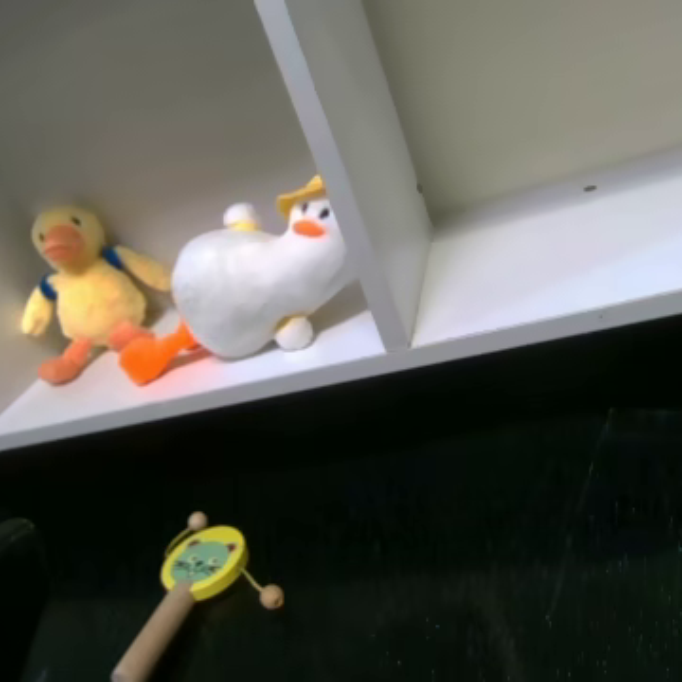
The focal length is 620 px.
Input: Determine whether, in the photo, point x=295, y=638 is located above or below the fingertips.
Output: below
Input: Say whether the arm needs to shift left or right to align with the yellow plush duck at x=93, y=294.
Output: left
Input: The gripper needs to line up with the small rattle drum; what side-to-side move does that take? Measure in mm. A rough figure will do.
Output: left: 82 millimetres
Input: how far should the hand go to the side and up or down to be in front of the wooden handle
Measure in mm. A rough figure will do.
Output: left: 99 millimetres and down: 203 millimetres
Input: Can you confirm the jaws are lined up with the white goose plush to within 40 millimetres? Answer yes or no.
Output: no
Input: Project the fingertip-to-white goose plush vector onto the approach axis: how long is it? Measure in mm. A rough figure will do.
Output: about 247 millimetres
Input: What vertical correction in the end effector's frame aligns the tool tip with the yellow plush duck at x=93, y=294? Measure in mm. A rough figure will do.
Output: down: 110 millimetres
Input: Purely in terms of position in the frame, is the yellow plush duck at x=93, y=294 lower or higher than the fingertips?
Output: higher
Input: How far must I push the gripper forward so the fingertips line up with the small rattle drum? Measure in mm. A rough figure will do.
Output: about 188 millimetres
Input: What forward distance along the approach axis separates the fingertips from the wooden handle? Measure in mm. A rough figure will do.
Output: about 121 millimetres
